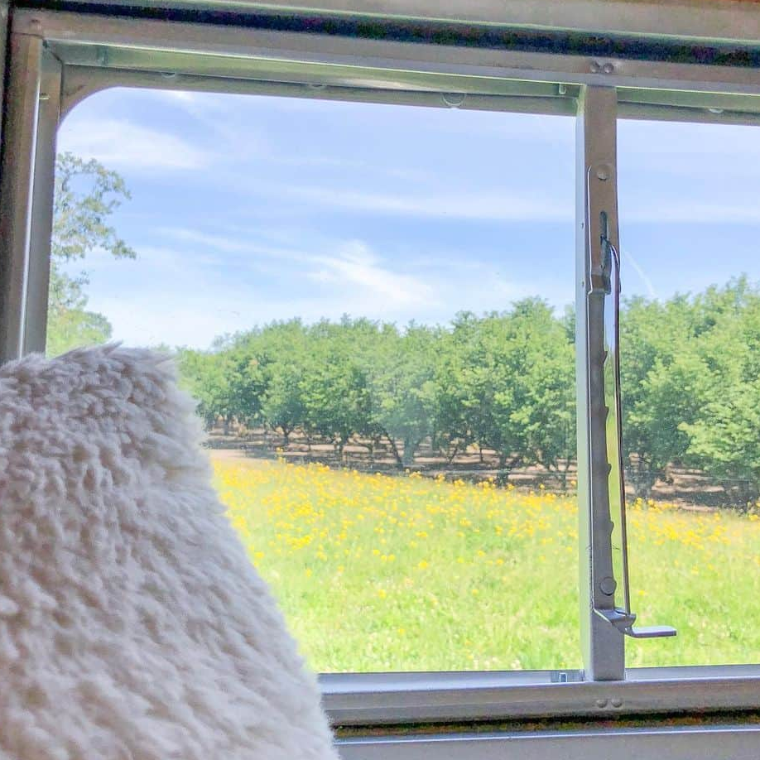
Taking its longest dimension, the metal vertical post at x=593, y=377 measures about 35.3 centimeters.
The estimated length of the metal window latch at x=613, y=362 is 27.9 centimeters.
The true width of the window glass pane at x=353, y=353 is 25.9 centimeters.
The estimated depth of the metal window latch at x=613, y=362 from the camera is 64.6 centimeters.
Straight-line distance, the window glass pane at x=353, y=353 to the metal window latch at x=613, y=362: 15.5 centimeters.
